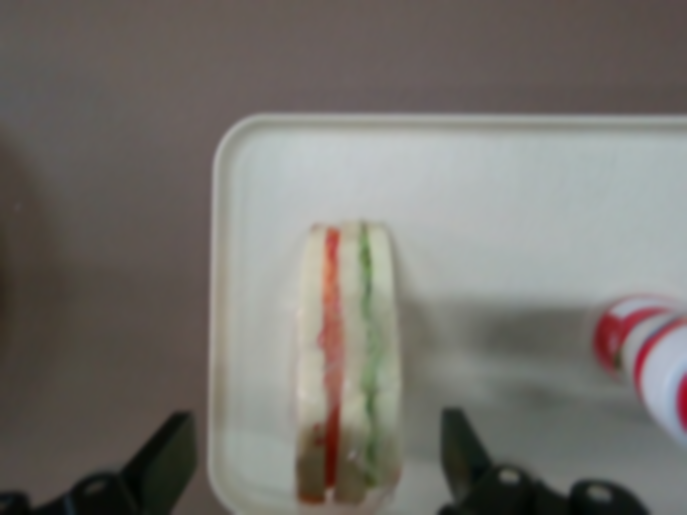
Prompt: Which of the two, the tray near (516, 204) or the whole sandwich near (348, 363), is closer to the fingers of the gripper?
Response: The whole sandwich.

